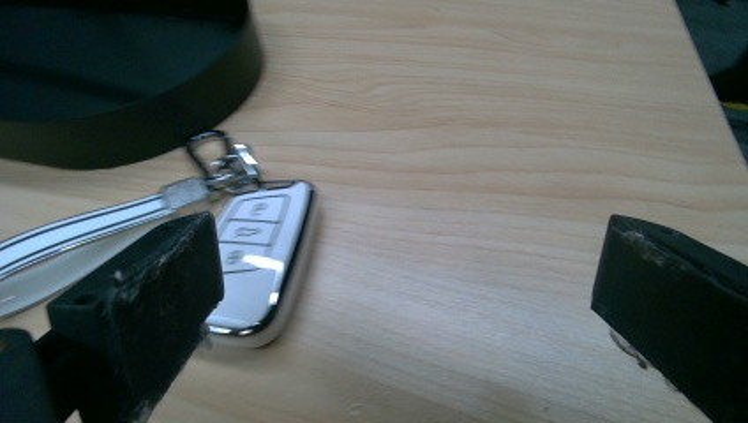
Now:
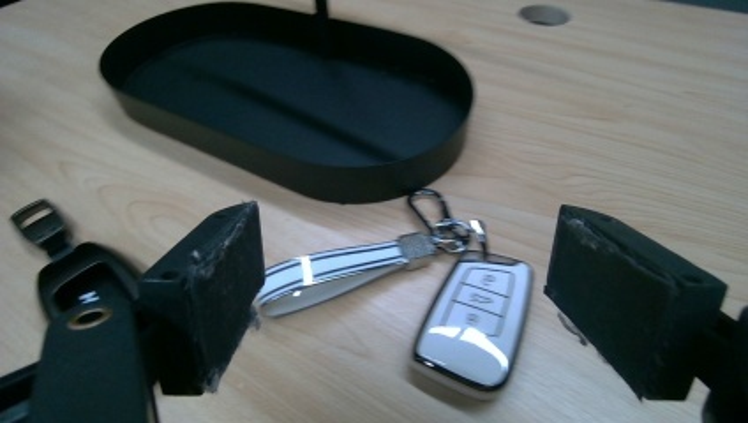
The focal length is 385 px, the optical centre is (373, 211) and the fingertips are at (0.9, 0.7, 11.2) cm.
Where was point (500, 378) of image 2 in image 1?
[265, 313]
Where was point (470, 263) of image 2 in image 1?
[243, 196]
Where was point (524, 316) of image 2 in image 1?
[299, 239]
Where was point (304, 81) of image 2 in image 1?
[74, 43]
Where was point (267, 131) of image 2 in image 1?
[21, 105]
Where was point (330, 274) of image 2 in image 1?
[62, 245]
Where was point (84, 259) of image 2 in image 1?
out of view
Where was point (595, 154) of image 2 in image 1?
[402, 60]
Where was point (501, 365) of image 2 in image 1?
[270, 300]
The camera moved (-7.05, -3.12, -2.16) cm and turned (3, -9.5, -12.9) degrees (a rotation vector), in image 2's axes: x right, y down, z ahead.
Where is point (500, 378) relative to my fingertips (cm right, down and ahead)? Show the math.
Match in image 1: (265, 313)
Lens distortion: small
Corrected for the turn = (265, 313) rotated by (-3, 9.5, 12.9) degrees = (308, 311)
Shift in x = 308 - 500 = -192 px
Pixels from centre = 308 - 373 = -65 px
Depth = (focal length · move right - pixels from centre · move ahead) / shift = (385 · (-7.05) - (-65) · (-2.16)) / (-192) = (-2714.25 - 140.4) / (-192) = -2854.65 / (-192) = 14.9 cm
Right of the camera = (x - centre x) · depth / focal length = (500 - 373) · 14.9 / 385 = 4.9 cm
Down from the camera = (y - centre y) · depth / focal length = (378 - 211) · 14.9 / 385 = 6.5 cm
Offset = (right, down, depth) - fingertips = (4.9, 6.5, 14.9) - (0.9, 0.7, 11.2) = (4.0, 5.8, 3.7) cm
Would the fingertips close on that exact spot? no
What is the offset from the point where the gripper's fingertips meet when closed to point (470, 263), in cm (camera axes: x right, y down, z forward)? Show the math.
Match in image 1: (243, 196)
Lens distortion: small
Corrected for the turn = (243, 196) rotated by (-3, 9.5, 12.9) degrees = (315, 196)
Shift in x = 315 - 470 = -155 px
Pixels from centre = 315 - 373 = -58 px
Depth = (focal length · move right - pixels from centre · move ahead) / shift = (385 · (-7.05) - (-58) · (-2.16)) / (-155) = (-2714.25 - 125.28) / (-155) = -2839.53 / (-155) = 18.3 cm
Right of the camera = (x - centre x) · depth / focal length = (470 - 373) · 18.3 / 385 = 4.6 cm
Down from the camera = (y - centre y) · depth / focal length = (263 - 211) · 18.3 / 385 = 2.5 cm
Offset = (right, down, depth) - fingertips = (4.6, 2.5, 18.3) - (0.9, 0.7, 11.2) = (3.7, 1.8, 7.1) cm
Would the fingertips close on that exact spot? no
